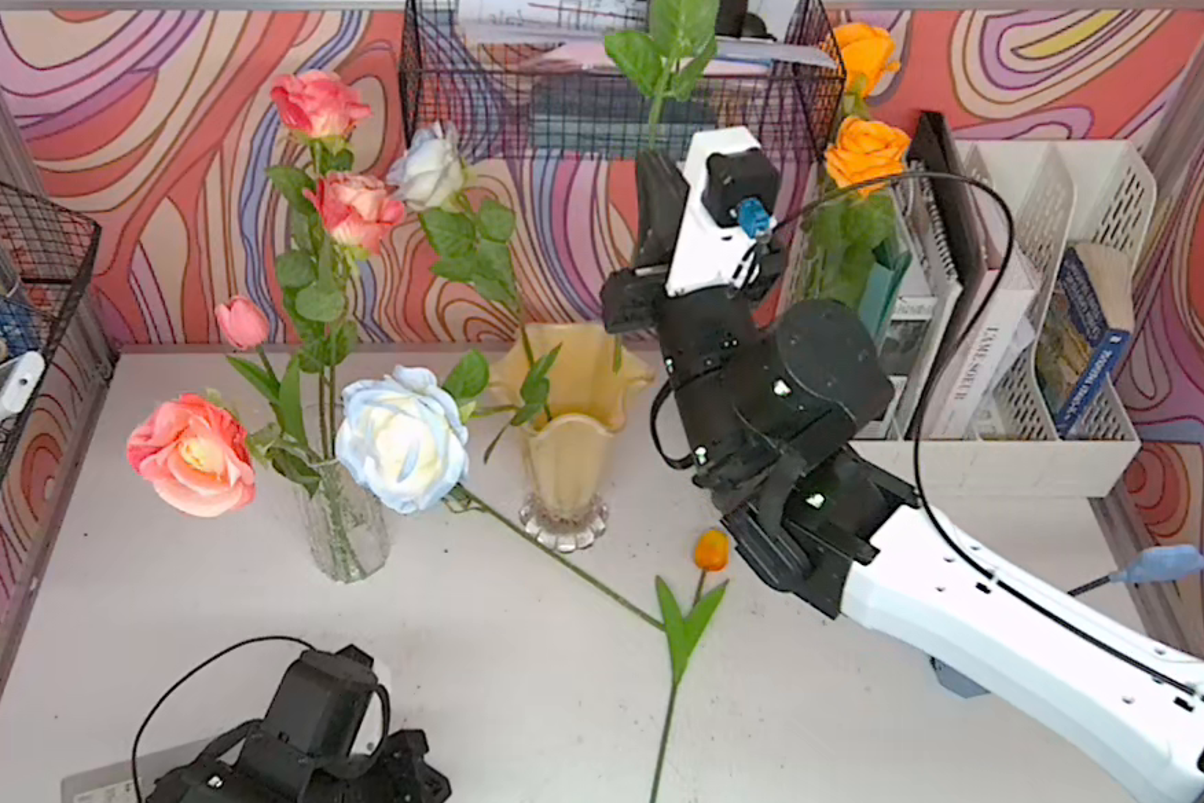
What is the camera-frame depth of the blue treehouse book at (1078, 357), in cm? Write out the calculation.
Opposite edges: (1055, 432), (1101, 282)
True span: about 16.0 cm
Span in the image = sqrt((1101 - 1055)^2 + (432 - 282)^2) = 157 px
Focal length: about 1010 px
Distance from the camera = focal length * true span / span in the image = 1010 * 16.0 / 157 = 102.9 cm
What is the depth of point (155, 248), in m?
1.15
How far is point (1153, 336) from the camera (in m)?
1.10
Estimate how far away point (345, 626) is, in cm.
100.2
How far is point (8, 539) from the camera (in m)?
1.06
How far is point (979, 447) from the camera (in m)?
1.02
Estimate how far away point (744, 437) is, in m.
0.55
